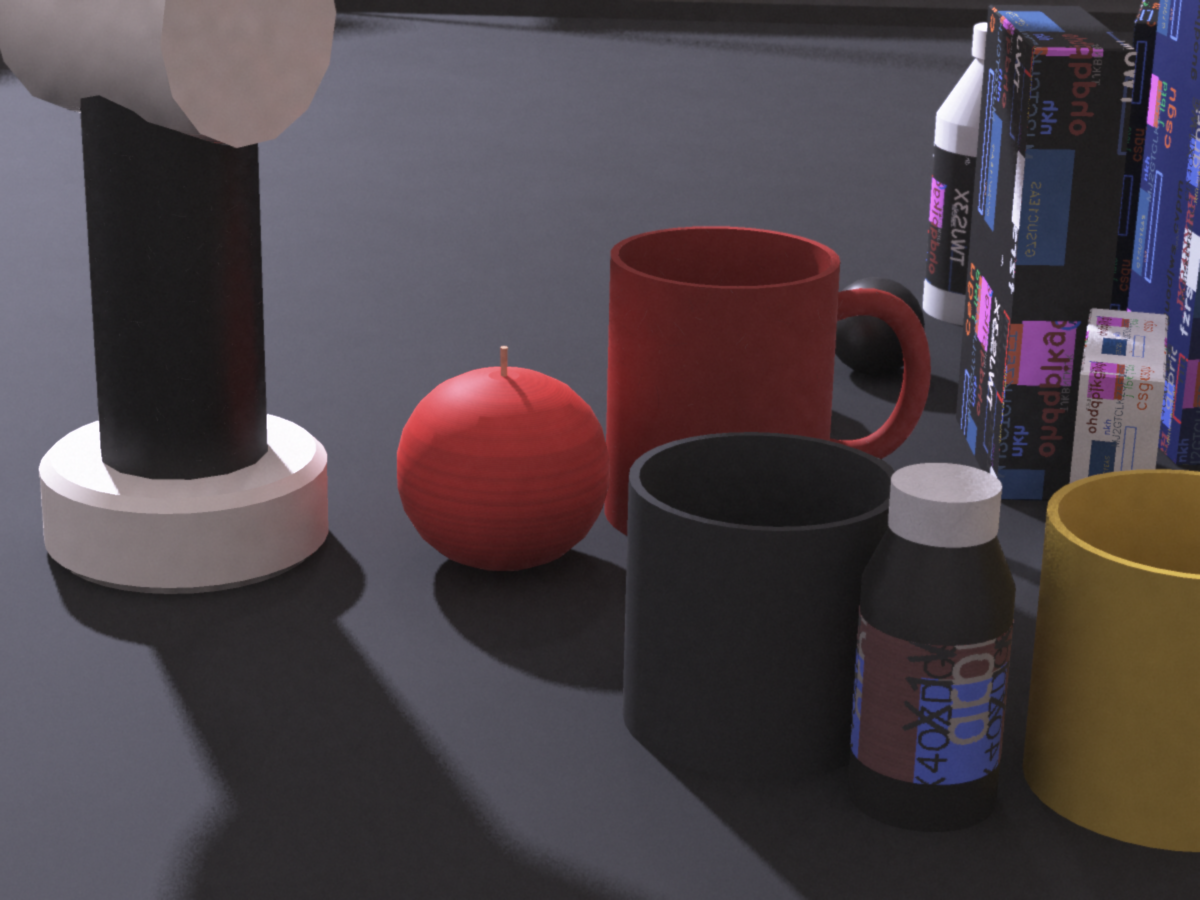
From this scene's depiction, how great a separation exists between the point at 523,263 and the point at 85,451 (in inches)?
15.91

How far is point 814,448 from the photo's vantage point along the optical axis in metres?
0.710

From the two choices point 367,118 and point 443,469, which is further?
point 367,118

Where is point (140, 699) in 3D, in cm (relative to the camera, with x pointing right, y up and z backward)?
(-14.2, -7.7, -70.8)

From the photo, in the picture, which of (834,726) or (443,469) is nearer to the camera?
(834,726)

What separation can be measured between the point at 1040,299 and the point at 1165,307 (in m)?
0.098

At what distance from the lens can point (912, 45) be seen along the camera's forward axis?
177.3 cm

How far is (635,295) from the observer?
806mm

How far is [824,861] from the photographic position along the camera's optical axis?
0.626 m

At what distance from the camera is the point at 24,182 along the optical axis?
1312 millimetres

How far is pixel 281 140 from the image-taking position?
1.425 meters

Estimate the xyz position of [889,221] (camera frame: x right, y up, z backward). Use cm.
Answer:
(16.0, 12.6, -127.0)

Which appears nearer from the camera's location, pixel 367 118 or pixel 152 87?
pixel 152 87

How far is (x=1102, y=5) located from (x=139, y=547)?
4.266ft

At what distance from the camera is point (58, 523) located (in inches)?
31.02

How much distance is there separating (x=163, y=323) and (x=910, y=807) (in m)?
0.300

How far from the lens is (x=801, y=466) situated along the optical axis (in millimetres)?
714
